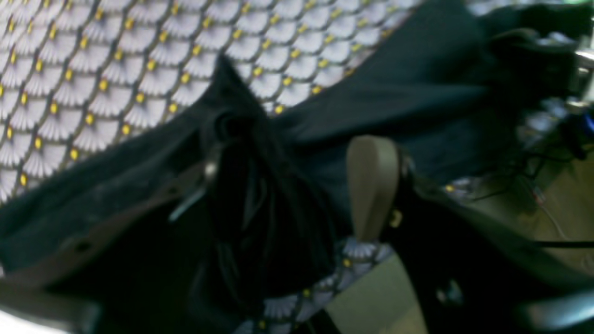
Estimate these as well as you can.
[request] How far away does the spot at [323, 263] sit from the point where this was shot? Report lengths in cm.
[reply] 17 centimeters
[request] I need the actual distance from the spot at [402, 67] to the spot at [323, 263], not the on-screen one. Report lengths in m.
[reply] 0.17 meters
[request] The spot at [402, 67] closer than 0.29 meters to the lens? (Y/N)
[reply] Y
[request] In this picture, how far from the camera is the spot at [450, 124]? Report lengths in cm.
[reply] 22 centimeters
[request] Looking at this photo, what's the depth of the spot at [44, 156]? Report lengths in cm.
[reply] 18 centimeters
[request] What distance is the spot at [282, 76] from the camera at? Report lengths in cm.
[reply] 23 centimeters
